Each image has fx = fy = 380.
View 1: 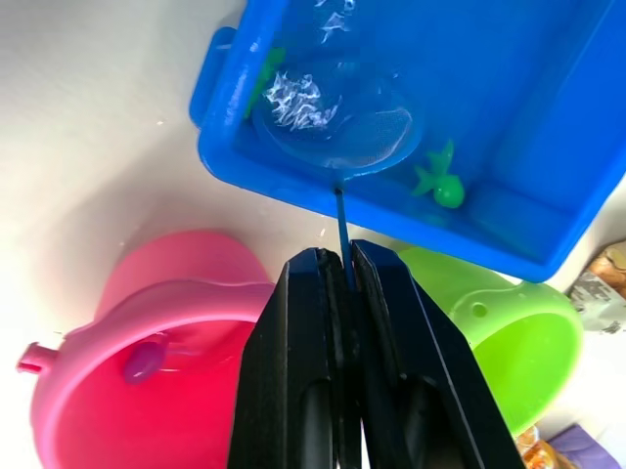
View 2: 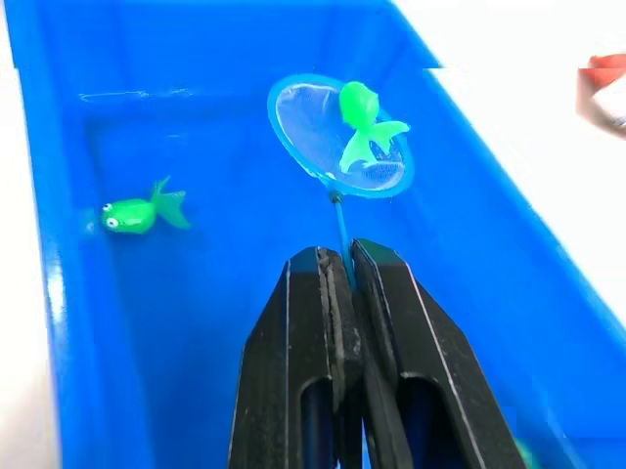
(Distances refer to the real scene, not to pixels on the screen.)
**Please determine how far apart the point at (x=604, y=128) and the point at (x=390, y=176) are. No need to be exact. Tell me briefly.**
Just about 0.36 m.

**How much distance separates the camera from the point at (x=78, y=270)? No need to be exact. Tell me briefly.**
Approximately 0.11 m.

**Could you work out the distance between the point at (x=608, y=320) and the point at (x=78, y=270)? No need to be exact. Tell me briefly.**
Estimated: 0.19 m.

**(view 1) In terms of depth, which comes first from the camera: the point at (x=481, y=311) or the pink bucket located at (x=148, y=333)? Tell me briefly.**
That would be the pink bucket located at (x=148, y=333).

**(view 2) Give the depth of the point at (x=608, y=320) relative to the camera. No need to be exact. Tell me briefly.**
0.15 m.

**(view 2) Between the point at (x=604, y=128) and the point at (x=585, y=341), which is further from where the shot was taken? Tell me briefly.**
Probably the point at (x=604, y=128).

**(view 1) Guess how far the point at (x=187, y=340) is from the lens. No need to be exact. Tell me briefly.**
0.21 m.

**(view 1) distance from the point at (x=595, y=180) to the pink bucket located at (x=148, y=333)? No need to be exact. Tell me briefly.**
It comes to 0.22 m.

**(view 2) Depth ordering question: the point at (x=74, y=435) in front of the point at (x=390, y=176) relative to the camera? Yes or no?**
Yes

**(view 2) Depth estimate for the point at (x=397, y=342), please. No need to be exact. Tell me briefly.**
Roughly 0.06 m.

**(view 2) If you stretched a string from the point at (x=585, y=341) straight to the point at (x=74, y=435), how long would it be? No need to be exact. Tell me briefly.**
The distance is about 0.18 m.

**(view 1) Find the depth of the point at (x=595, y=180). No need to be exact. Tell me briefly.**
0.19 m from the camera.

